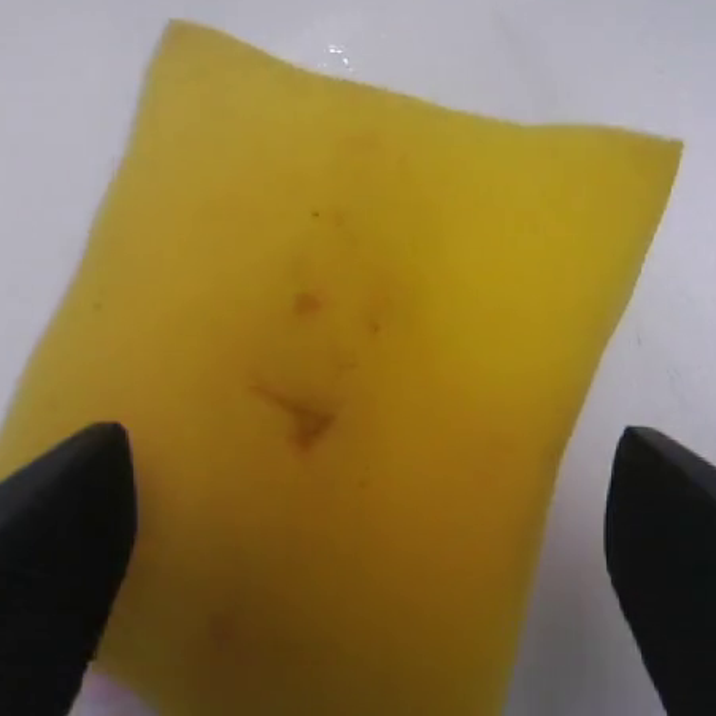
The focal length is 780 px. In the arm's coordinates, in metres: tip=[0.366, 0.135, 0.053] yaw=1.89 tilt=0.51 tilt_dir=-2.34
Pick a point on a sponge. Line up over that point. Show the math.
Sponge: pixel (348, 350)
Spot straight below the gripper: (386, 510)
Offset right in the image ~ -0.007 m
Offset up in the image ~ 0.027 m
Image right, in the arm's axes = (cos(yaw), sin(yaw)) = (cos(1.89), sin(1.89)) = (-0.314, 0.949)
Image up, in the arm's axes = (-sin(yaw), cos(yaw)) = (-0.949, -0.314)
Move = offset right * image right + offset up * image up = -0.007 * (-0.314, 0.949) + 0.027 * (-0.949, -0.314) = (-0.023, -0.015) m
New position = tip + move = (0.366, 0.135) + (-0.023, -0.015) = (0.343, 0.120) m
Distance to move = sqrt((-0.023)**2 + (-0.015)**2) = 0.027 m
Lined up before moving (within 0.02 m)? 0.027 >= 0.02, so no
